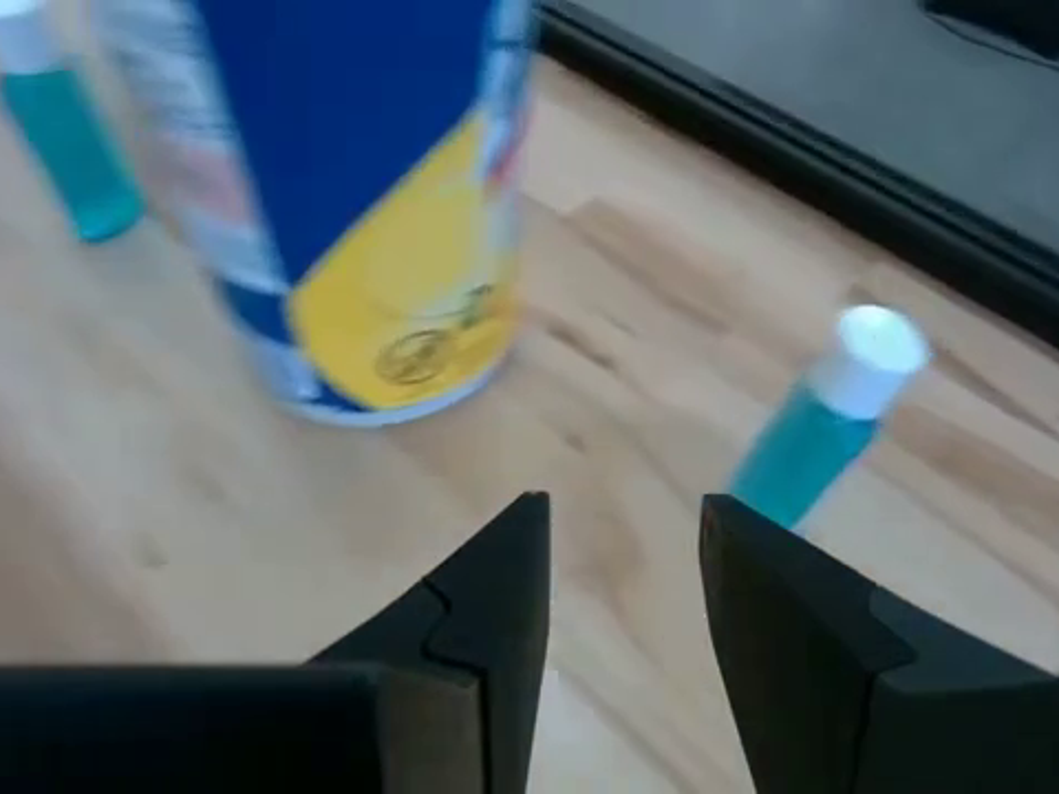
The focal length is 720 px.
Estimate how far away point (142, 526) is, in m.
0.23
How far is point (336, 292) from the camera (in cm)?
19.8
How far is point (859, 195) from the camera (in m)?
0.33
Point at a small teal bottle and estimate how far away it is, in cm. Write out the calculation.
Location: (45, 98)
Opposite edges: (20, 127), (87, 93)
Size in pixels = sqrt((87 - 20)**2 + (127 - 93)**2) = 75 px
Real size ~ 2.6 cm
Depth = focal length * real size / size in pixels = 720 * 2.6 / 75 = 25.0 cm
